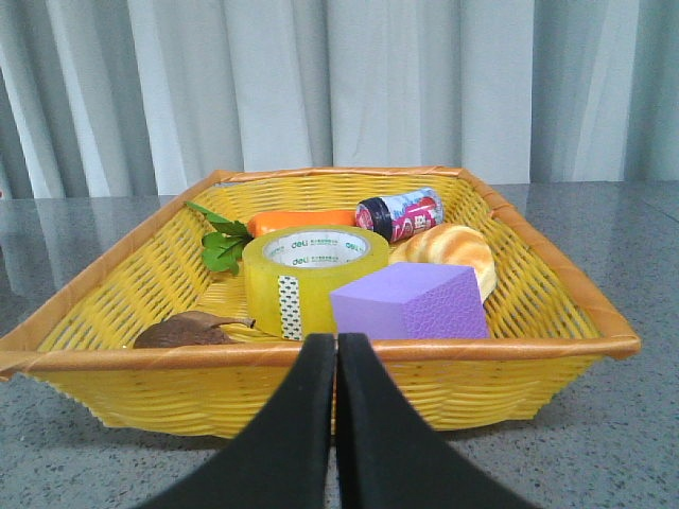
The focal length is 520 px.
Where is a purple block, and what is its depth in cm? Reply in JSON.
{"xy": [404, 301], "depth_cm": 24.9}
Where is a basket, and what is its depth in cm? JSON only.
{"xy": [553, 323], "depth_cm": 28.3}
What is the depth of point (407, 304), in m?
0.249
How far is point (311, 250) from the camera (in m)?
0.430
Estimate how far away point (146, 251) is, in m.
0.374
